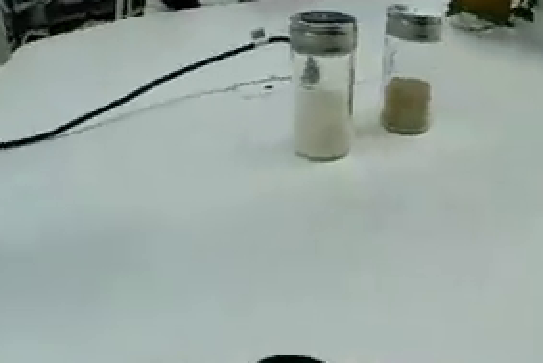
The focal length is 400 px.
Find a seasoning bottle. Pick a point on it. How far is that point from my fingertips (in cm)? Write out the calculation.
Where the fingertips would meet: at (285, 354), depth ≈ 12.4 cm
Seasoning bottle: at (321, 37), depth ≈ 28.1 cm
Ahead = object depth - fingertip depth = 28.1 - 12.4 = 15.7 cm
Right of the fingertips ≈ 2.3 cm
Down from the fingertips ≈ -16.9 cm
Total distance = √(ahead² + right² + down²) = √(15.7² + 2.3² + (-16.9)²) = 23.2 cm
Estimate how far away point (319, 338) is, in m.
0.209
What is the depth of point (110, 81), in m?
0.519
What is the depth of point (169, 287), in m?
0.237
